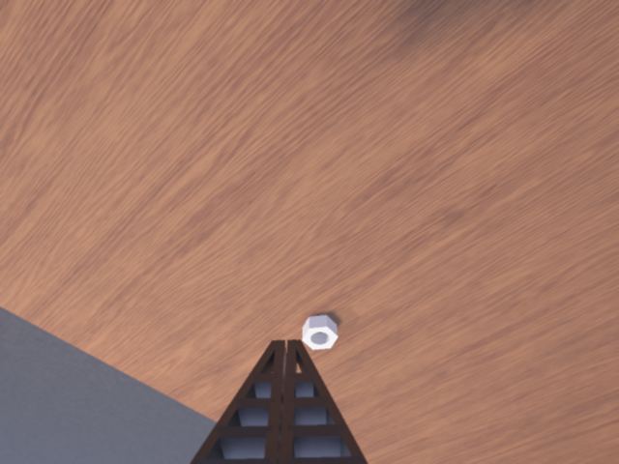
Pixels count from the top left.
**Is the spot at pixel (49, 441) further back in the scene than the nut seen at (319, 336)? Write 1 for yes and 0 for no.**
1

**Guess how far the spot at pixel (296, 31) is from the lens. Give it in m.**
0.218 m or so.

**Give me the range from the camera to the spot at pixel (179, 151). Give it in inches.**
10.1 in or so.

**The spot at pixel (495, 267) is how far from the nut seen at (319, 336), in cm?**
They're about 15.4 cm apart.

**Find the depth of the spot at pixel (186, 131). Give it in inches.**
Estimated at 9.8 in.

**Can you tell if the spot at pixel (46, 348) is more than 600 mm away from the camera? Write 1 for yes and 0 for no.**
1

